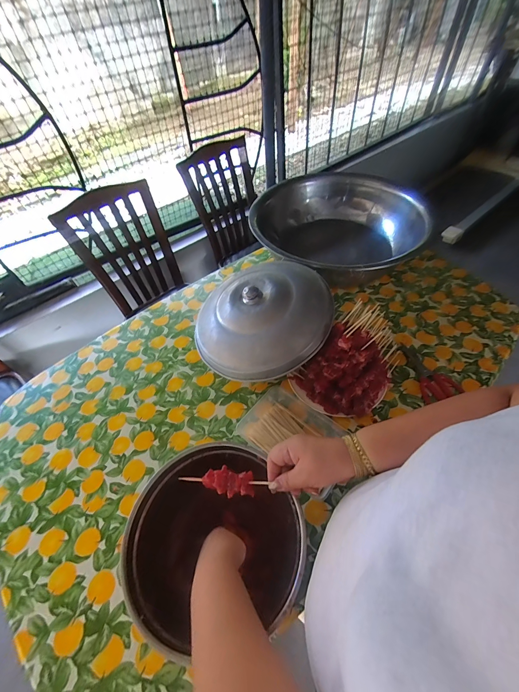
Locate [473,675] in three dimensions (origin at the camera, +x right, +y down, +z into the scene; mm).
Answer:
(98, 150, 129)

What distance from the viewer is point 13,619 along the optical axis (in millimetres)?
504

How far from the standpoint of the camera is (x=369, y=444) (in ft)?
1.230

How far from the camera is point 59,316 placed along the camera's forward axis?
1310 millimetres

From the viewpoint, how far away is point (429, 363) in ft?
2.548

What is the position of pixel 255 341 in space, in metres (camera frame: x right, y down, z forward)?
(-0.009, -0.010, 0.643)

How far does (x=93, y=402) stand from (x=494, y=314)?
119.9 cm

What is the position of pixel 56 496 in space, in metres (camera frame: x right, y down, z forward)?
(-0.442, 0.327, 0.618)

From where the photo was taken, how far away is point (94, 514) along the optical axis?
0.593 m

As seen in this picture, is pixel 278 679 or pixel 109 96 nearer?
pixel 278 679

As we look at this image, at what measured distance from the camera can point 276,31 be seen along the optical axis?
4.354 feet

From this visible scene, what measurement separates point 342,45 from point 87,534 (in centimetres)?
263.7

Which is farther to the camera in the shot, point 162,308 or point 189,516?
point 162,308

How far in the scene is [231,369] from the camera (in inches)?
26.34

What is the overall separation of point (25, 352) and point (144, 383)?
921mm

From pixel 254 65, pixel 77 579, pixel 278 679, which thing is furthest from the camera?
pixel 254 65

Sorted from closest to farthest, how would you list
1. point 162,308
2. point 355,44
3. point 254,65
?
point 162,308 < point 254,65 < point 355,44

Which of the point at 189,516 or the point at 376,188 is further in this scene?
the point at 376,188

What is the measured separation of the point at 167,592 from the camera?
458mm

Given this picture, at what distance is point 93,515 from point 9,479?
0.770 feet

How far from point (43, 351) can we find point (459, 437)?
5.356ft

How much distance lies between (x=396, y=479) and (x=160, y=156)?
1.604 m

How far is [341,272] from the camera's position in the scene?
801mm
